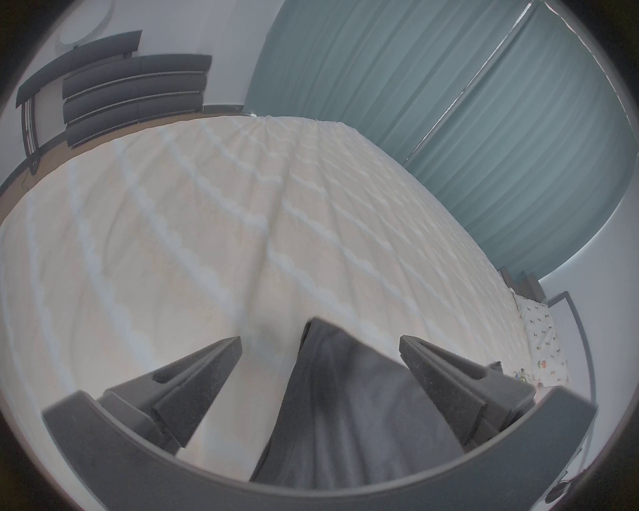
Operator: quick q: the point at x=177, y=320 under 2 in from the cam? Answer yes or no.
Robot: No
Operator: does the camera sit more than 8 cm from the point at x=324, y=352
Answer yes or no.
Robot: Yes
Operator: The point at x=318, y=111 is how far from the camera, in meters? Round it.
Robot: 1.19 m
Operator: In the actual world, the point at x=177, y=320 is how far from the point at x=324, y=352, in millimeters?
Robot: 119 mm
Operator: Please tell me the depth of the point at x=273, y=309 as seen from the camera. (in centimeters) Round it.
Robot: 14 cm
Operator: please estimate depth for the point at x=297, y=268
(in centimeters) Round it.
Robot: 18 cm
